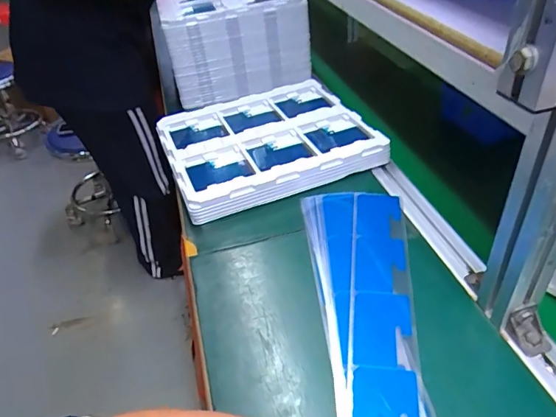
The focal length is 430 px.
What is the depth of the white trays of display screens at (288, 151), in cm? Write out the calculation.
Edges: (185, 205), (390, 140)
Actual size ~ 36.4 cm
Apparent size = sqrt((390 - 185)**2 + (205 - 140)**2) = 215 px
Depth = focal length * actual size / apparent size = 430 * 36.4 / 215 = 72.8 cm
